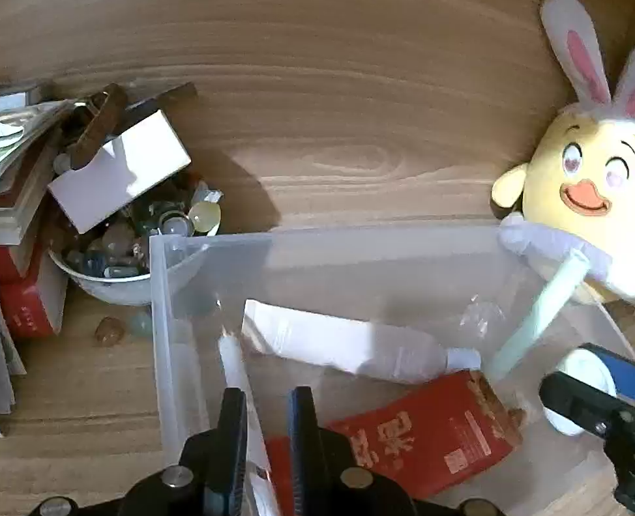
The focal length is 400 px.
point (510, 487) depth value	18.5 centimetres
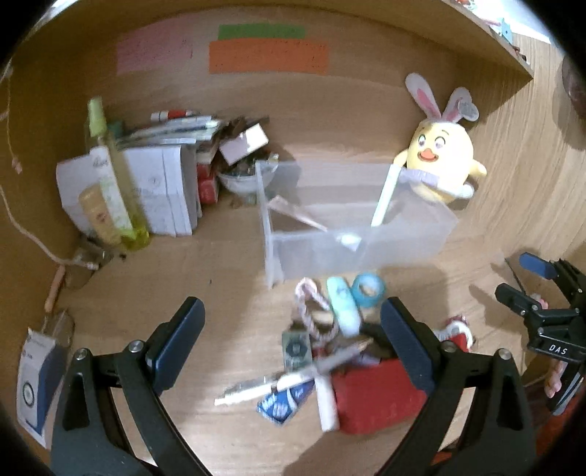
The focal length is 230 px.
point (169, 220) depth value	28.0 centimetres
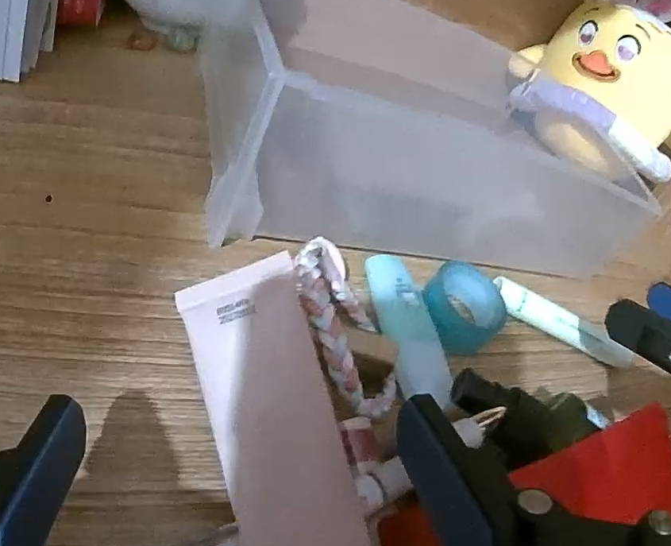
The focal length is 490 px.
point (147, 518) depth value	11.5 centimetres
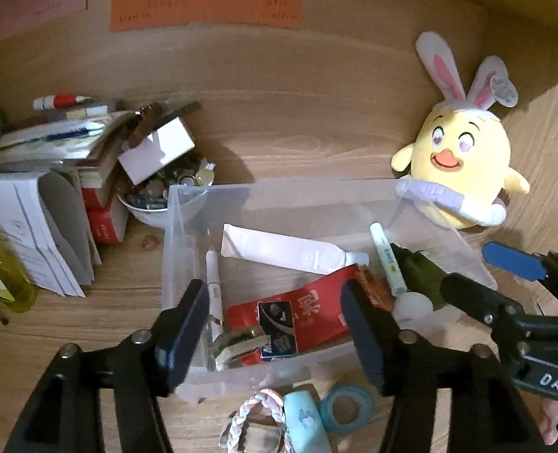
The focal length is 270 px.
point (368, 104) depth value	32.4 centimetres
